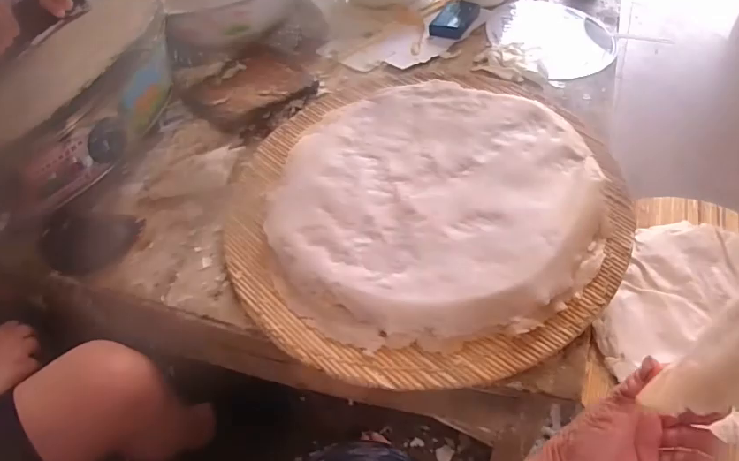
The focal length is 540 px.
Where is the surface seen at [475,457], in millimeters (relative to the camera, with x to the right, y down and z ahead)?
(160, 373, 824)

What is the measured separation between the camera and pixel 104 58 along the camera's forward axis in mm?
565

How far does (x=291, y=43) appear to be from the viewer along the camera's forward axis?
780 millimetres

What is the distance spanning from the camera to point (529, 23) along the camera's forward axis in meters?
0.782

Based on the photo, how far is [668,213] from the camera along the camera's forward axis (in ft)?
2.484

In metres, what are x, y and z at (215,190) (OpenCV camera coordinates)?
(-0.182, -0.048, 0.614)

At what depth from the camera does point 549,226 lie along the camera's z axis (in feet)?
1.617

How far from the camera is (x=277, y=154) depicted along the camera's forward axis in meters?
0.628

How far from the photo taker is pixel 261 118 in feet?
2.263

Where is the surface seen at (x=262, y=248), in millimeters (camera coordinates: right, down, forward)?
(-109, 16, 540)

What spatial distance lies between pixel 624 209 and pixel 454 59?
0.335 metres

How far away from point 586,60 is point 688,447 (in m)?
0.563

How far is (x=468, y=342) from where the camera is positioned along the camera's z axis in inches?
17.70

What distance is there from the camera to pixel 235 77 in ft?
2.404

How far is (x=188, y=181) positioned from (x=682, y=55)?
5.314 feet
